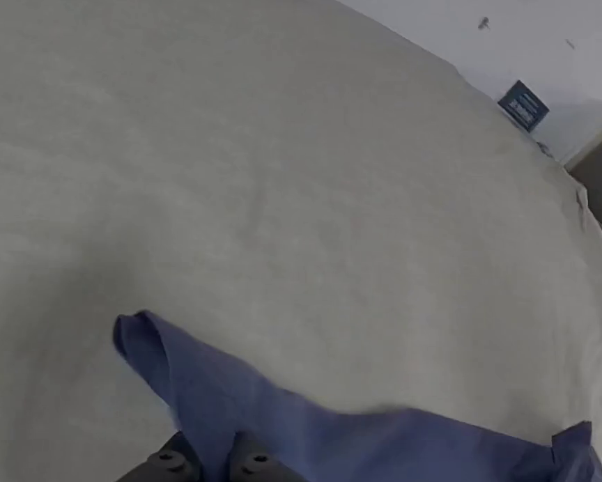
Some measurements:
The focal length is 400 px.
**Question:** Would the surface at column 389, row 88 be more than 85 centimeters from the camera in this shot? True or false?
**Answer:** false

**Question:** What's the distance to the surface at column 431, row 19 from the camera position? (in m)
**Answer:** ~0.992 meters

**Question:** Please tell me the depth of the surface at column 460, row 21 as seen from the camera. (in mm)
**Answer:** ~986 millimeters

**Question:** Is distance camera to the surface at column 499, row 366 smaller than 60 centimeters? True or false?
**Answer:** true

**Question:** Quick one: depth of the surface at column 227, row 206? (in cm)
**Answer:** ~29.9 centimeters

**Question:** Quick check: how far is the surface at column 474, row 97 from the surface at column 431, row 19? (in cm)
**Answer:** ~25.2 centimeters

